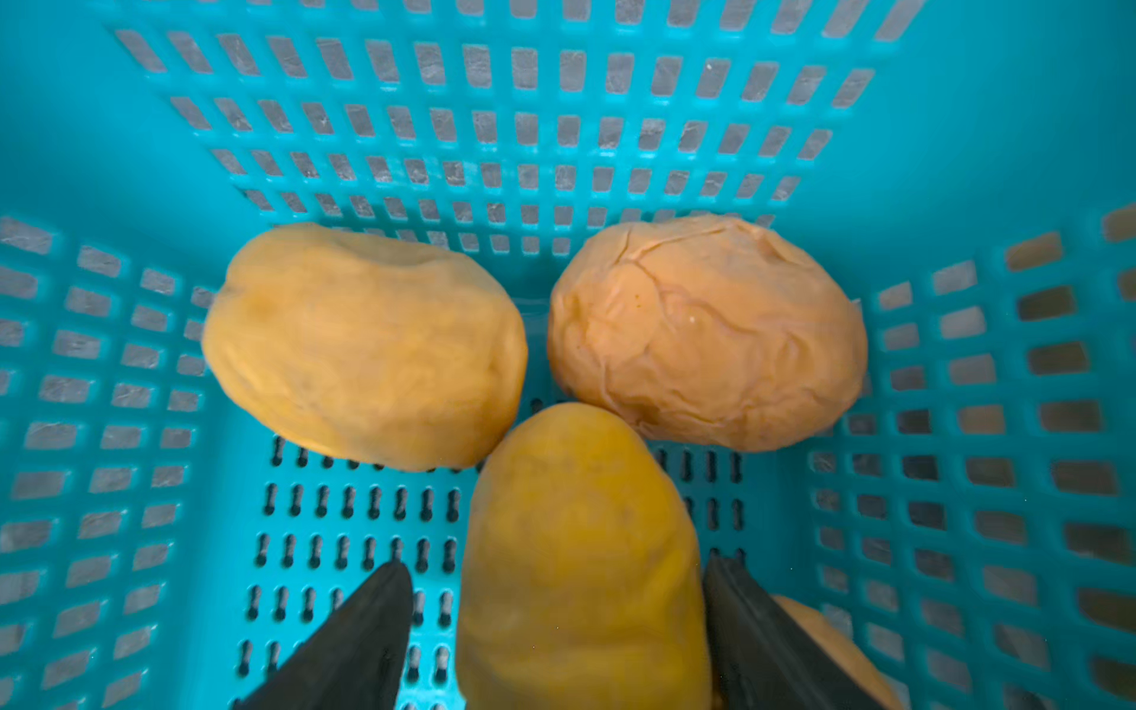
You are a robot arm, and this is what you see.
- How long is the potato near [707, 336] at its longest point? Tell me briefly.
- The actual length of the potato near [707, 336] is close to 8.4 cm.
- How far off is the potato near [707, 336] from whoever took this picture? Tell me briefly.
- The potato near [707, 336] appears at a camera distance of 9.6 cm.
